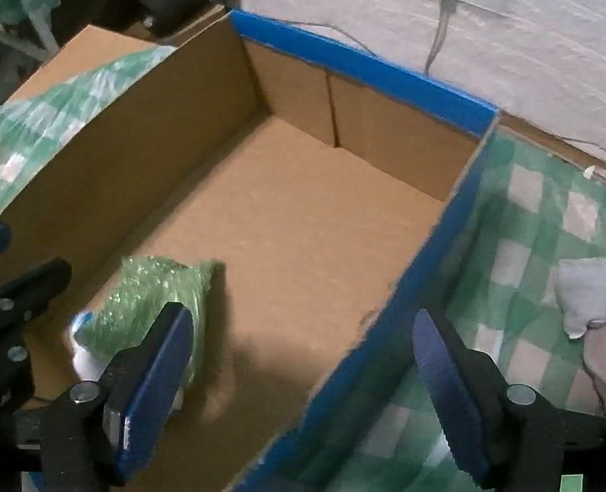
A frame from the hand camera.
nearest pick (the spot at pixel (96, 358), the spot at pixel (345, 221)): spot at pixel (96, 358)
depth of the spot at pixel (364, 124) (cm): 29.3
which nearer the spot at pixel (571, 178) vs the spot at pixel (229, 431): spot at pixel (229, 431)
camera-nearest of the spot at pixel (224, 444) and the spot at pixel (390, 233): spot at pixel (224, 444)
